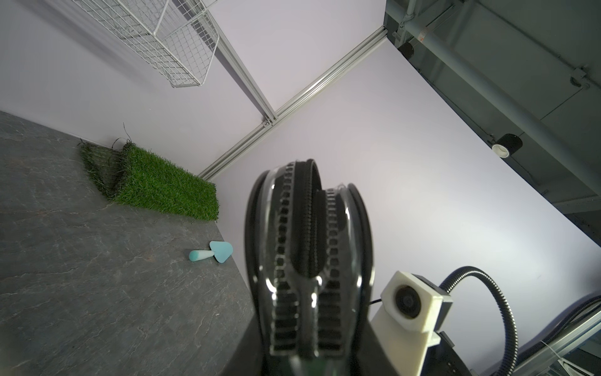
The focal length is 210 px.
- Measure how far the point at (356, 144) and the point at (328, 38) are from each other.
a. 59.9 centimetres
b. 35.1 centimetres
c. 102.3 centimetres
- b. 35.1 centimetres
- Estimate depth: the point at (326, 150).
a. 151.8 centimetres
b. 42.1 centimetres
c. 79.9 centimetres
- c. 79.9 centimetres
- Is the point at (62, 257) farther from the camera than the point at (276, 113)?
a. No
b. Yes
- a. No
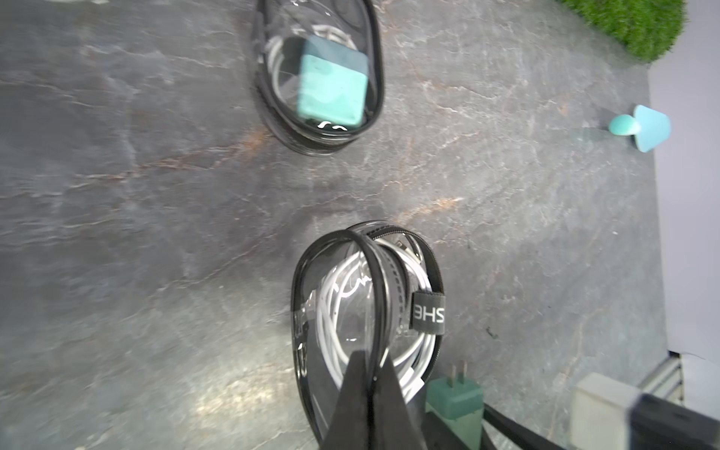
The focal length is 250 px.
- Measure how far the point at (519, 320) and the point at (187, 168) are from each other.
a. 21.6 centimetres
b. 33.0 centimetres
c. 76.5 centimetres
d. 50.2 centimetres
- b. 33.0 centimetres
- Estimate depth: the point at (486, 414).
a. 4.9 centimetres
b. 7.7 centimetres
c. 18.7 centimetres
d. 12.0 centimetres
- c. 18.7 centimetres
